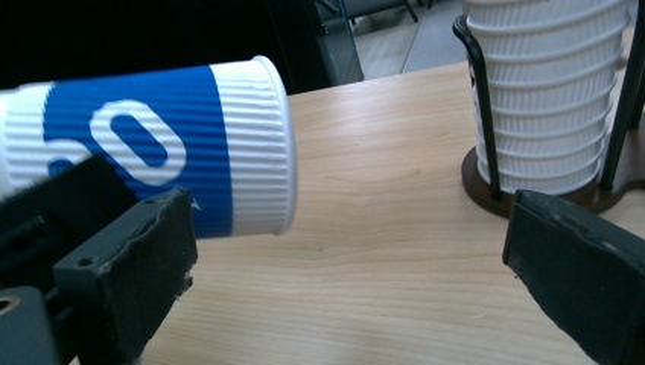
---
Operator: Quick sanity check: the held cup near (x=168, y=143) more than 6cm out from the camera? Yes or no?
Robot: Yes.
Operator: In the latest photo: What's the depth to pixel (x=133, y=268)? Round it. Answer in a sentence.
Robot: It's 6cm away.
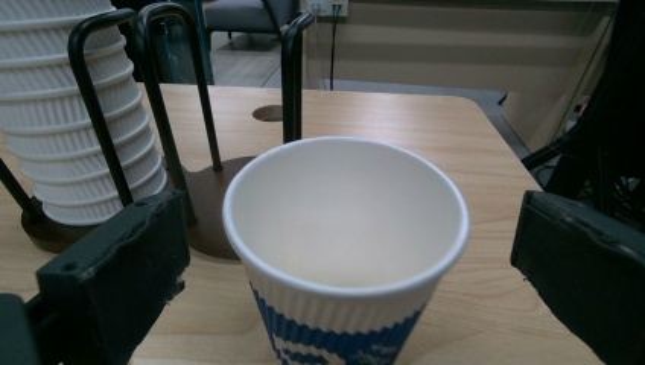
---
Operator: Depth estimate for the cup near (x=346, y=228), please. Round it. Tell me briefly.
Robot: Maybe 15cm.
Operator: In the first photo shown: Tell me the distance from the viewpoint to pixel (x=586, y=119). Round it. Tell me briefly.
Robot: Around 19cm.
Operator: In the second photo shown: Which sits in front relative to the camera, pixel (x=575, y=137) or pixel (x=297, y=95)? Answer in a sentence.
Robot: Pixel (x=297, y=95) is closer.
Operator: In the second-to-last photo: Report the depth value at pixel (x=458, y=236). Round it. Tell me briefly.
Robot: Approximately 24cm.
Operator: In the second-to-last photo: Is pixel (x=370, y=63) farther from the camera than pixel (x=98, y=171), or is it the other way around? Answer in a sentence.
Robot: It's pixel (x=370, y=63).
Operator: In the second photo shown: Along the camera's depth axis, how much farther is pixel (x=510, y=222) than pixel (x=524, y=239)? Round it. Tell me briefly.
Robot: About 15cm further away.
